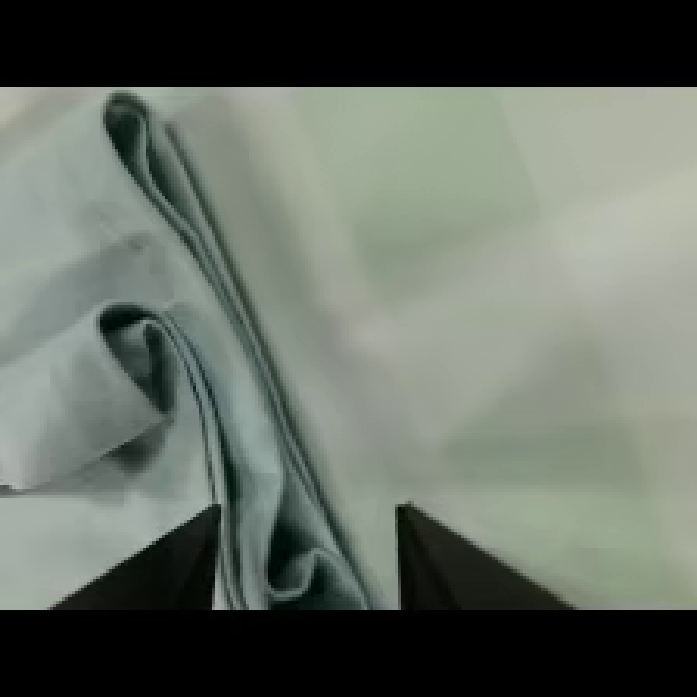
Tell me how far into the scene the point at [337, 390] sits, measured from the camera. 19.6 cm.
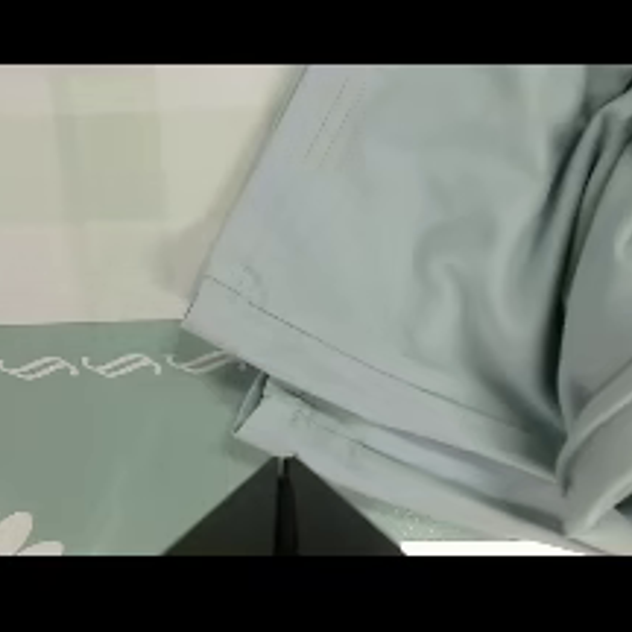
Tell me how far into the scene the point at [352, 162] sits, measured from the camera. 28.4 cm.
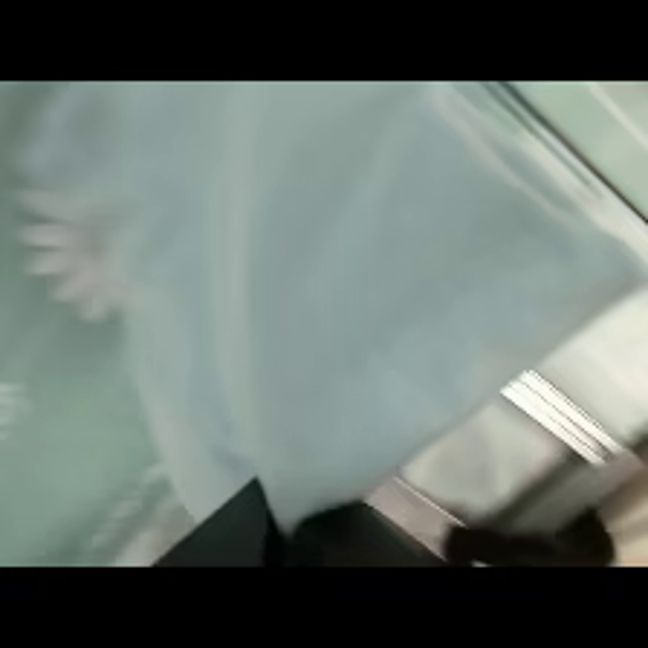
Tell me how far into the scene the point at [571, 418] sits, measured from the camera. 47.3 cm.
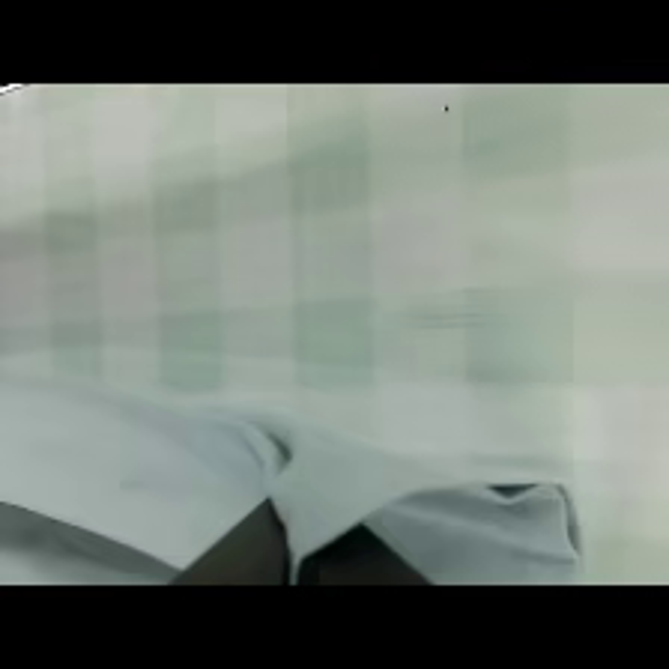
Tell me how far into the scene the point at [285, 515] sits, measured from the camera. 17.1 cm.
